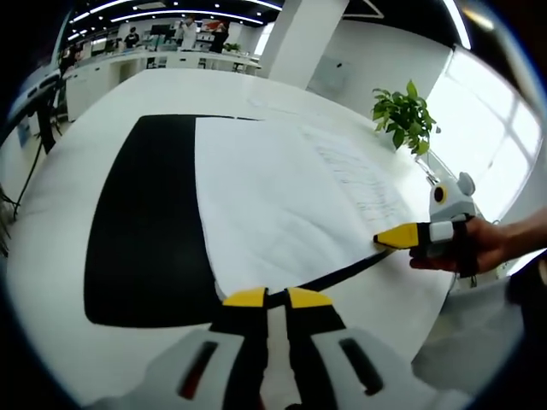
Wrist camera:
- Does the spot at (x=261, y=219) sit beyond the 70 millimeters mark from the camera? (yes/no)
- Yes.
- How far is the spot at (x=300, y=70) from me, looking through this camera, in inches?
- Around 90.4 inches.
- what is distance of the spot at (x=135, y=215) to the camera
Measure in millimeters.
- Around 125 millimeters.
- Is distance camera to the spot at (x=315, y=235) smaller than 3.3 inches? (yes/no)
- No.
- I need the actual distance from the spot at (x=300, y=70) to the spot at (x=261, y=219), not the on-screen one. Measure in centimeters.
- Around 308.0 centimeters.
